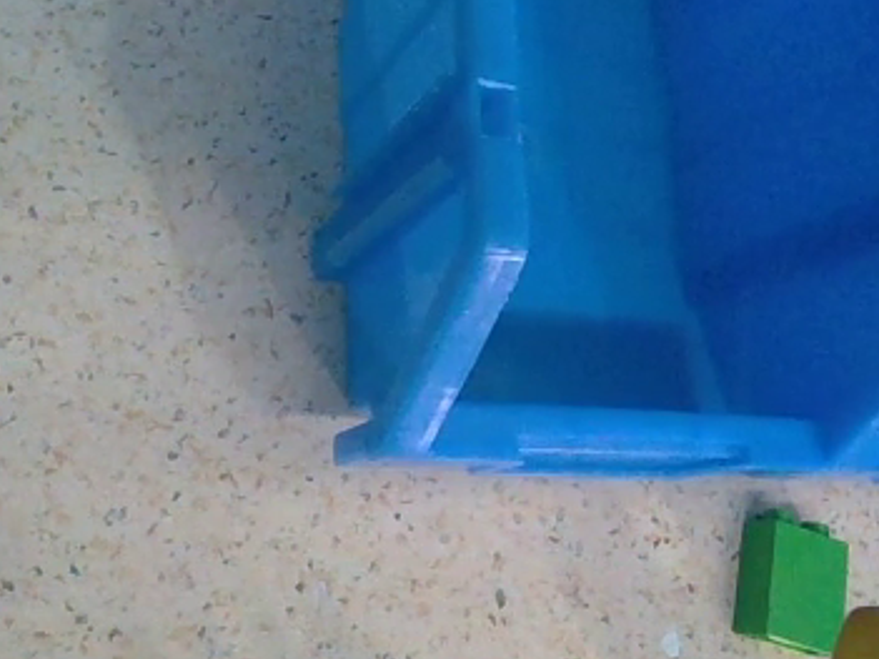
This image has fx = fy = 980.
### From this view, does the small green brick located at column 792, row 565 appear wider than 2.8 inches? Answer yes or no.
no

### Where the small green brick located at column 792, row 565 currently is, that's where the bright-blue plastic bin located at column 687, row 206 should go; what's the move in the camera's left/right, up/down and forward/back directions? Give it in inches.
right 0.9 inches / down 4.8 inches / back 1.3 inches

